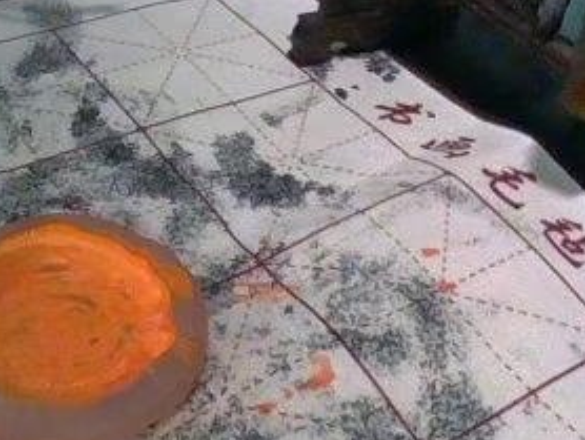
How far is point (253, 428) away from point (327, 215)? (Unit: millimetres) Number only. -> 109
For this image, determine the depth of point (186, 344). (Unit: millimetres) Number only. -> 270
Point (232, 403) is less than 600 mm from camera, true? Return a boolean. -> True
